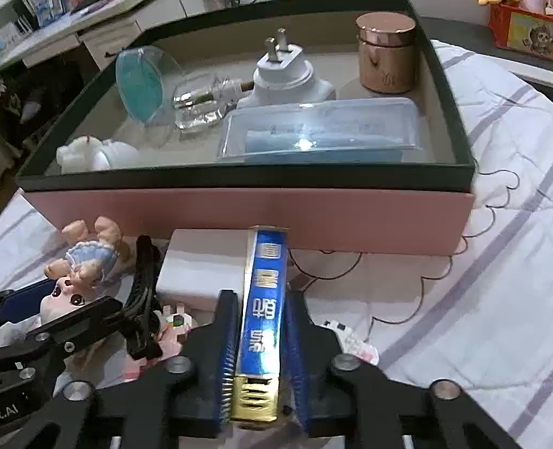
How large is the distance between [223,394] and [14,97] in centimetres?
188.5

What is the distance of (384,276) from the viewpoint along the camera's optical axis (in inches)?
6.00

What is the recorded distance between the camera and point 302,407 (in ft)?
0.230

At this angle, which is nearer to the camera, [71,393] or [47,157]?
[71,393]

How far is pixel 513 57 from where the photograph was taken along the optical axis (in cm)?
74.3

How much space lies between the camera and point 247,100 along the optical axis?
20.5 centimetres

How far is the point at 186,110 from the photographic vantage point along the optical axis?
243mm

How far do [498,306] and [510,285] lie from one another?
1.4 centimetres

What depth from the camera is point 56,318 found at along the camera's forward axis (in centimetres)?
13.6

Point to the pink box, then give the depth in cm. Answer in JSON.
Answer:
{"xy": [255, 215], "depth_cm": 15.3}

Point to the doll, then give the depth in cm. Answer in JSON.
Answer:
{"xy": [76, 280], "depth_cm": 14.4}

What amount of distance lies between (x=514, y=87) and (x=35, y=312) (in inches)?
15.27

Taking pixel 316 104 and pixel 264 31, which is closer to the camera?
pixel 316 104

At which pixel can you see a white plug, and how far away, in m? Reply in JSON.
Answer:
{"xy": [282, 80], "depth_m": 0.185}

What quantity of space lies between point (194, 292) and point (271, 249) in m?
0.045

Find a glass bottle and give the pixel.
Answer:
(201, 102)

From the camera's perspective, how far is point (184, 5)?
1016mm

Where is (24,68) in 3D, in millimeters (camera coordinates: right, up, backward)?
(-1326, 829, -1243)

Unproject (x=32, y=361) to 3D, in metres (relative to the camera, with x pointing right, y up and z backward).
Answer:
(-0.098, -0.057, -0.100)

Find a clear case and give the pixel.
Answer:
(319,129)

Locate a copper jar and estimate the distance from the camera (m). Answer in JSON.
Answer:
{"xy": [387, 53], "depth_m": 0.202}

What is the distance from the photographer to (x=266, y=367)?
0.325 ft

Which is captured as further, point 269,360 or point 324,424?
point 269,360
